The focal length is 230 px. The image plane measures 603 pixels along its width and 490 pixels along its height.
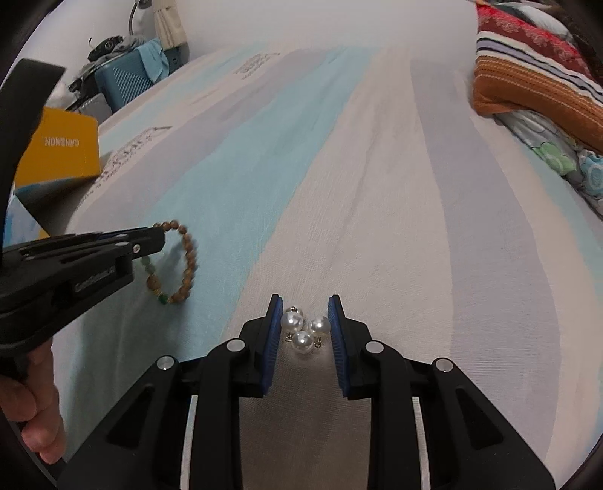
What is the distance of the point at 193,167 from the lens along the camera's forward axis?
0.263 metres

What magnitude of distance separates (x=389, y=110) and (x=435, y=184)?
23.2 cm

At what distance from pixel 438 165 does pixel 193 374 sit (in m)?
0.328

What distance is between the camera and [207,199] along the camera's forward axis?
22.1cm

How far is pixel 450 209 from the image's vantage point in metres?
0.209

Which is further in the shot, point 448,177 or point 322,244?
point 448,177

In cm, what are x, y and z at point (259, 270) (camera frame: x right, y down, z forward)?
(-3.6, 1.8, 16.9)

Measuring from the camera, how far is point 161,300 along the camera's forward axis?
152mm

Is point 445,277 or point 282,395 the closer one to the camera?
point 282,395

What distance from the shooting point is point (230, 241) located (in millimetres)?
186

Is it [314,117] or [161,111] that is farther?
[161,111]

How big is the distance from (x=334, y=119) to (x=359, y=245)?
0.834 feet

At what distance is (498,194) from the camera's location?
0.757 ft

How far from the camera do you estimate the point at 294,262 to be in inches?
6.79

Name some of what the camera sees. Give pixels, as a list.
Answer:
- bracelet (190, 258)

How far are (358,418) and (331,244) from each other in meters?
0.128

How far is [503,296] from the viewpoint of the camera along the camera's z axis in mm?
146

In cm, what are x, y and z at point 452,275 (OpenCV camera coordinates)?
(11.7, 2.4, 16.2)
